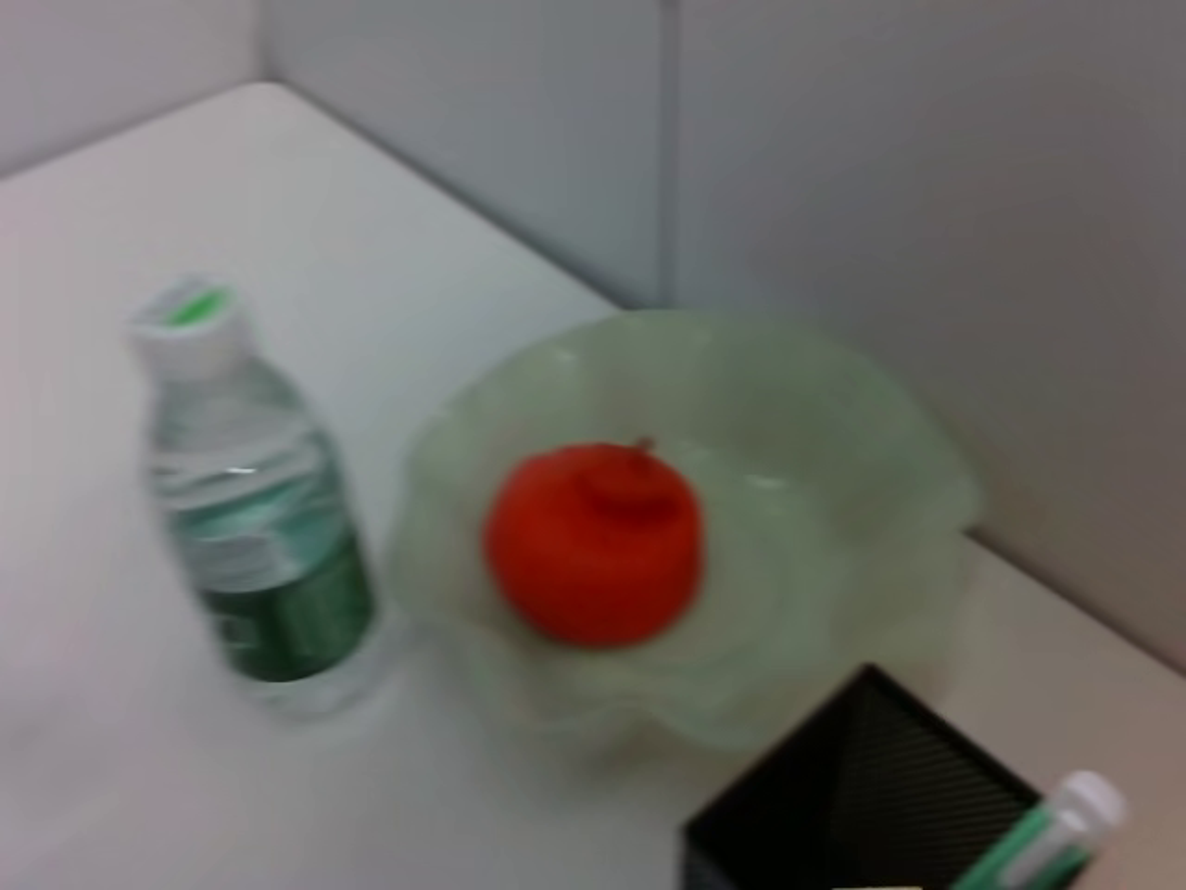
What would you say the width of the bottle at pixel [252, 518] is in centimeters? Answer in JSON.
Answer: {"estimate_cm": 5.8}
